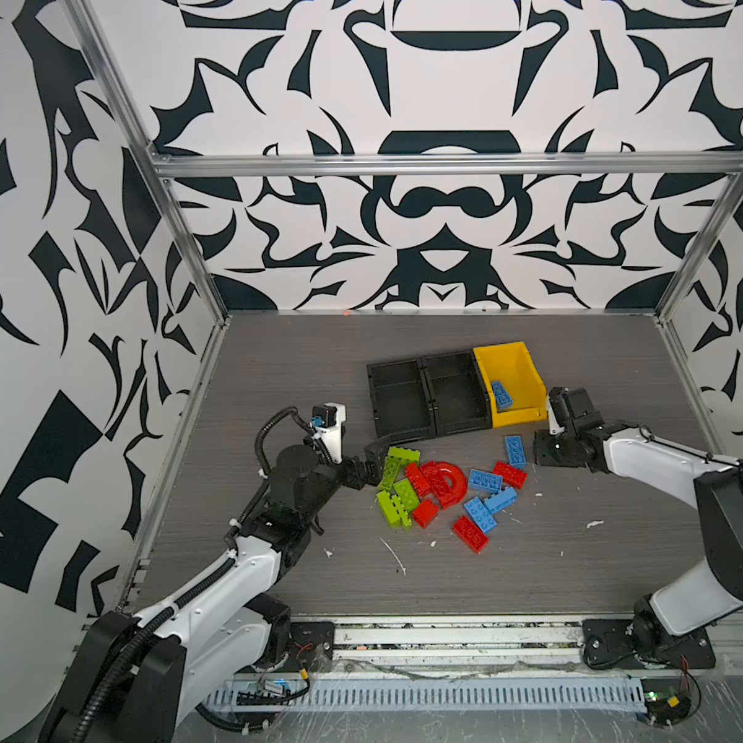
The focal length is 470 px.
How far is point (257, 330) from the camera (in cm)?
123.9
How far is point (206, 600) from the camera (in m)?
0.49
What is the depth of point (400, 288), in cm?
124.3
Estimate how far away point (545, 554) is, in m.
0.86
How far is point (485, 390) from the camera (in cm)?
99.1
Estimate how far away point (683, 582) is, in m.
0.59
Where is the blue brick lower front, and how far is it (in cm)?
(477, 508), 89.2 cm
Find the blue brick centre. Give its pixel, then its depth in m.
(478, 480), 0.930 m
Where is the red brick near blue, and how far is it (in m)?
(511, 475), 0.936 m
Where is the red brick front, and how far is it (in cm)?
(464, 528), 87.0 cm
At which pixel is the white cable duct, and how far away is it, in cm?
(376, 693), 71.9 cm
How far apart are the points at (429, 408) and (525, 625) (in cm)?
42.1
